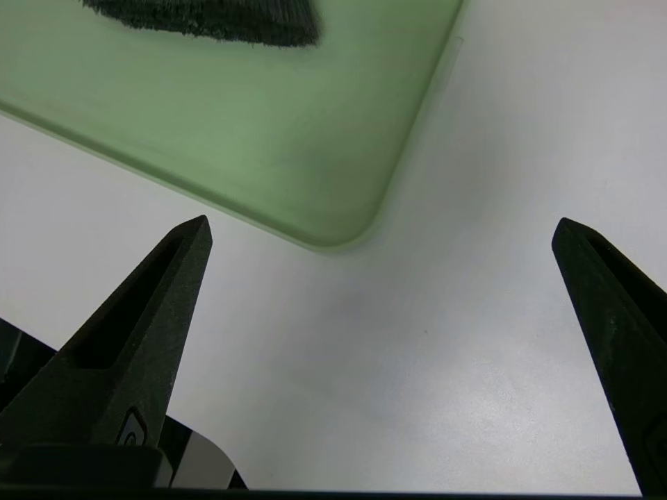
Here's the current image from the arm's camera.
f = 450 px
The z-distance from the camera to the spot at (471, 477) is 25.1 centimeters.
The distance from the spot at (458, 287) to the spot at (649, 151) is 12.0 centimeters.
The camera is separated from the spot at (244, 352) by 28.3 centimeters.
